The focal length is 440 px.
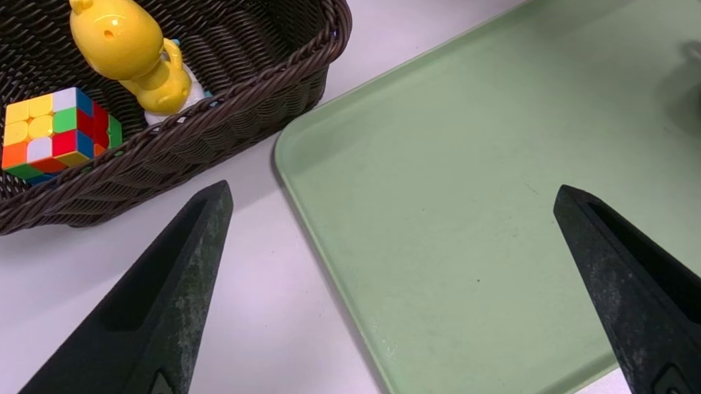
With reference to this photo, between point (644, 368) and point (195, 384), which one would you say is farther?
point (195, 384)

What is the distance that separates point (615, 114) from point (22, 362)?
493 millimetres

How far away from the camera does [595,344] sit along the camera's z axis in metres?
0.271

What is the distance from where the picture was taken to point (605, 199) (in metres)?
0.307

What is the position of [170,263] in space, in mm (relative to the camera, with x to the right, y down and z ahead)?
(-36, 13, 88)

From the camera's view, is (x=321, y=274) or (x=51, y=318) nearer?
(x=321, y=274)

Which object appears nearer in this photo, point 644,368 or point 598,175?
point 644,368

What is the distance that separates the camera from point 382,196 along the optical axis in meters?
0.335

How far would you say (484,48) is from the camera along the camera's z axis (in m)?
0.374

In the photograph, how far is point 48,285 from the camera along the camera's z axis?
0.354m

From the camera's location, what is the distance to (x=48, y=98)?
324 mm

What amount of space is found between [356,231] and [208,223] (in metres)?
0.229

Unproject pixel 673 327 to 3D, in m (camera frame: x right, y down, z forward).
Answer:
(0.056, 0.023, 0.073)

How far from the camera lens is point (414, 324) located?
29.5 cm

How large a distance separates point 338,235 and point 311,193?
1.68 inches

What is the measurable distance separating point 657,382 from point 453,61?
33.4cm

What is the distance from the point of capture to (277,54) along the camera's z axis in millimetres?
390

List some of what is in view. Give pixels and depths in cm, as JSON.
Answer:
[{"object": "multicoloured cube", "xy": [54, 133], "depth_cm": 31.2}, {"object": "yellow duck toy", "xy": [129, 50], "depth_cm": 27.9}]
